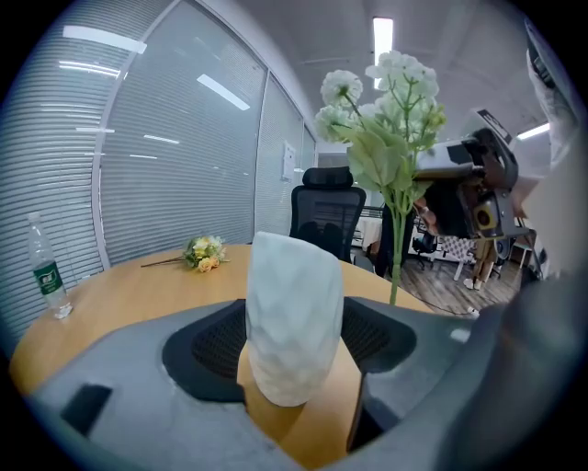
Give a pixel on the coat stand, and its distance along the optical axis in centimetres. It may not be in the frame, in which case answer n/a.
n/a

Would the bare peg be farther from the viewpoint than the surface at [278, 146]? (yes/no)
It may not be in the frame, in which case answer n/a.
n/a

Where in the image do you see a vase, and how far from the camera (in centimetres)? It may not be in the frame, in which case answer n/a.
[291, 317], 6.5 cm

